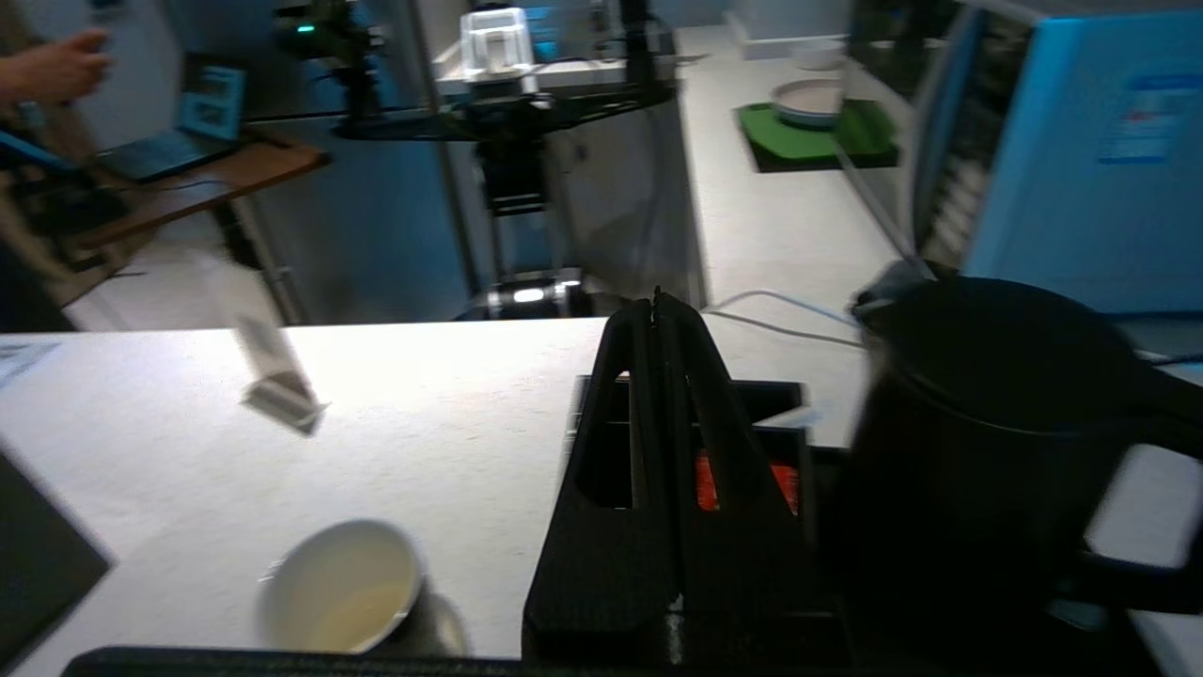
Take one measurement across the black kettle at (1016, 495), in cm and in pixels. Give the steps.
True span ~ 17.5 cm
Opposite edges: (1016, 283), (1016, 614)
Span in pixels = 614 - 283 = 331 px
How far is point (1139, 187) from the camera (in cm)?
47.8
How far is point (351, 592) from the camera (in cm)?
34.5
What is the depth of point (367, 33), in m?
1.358
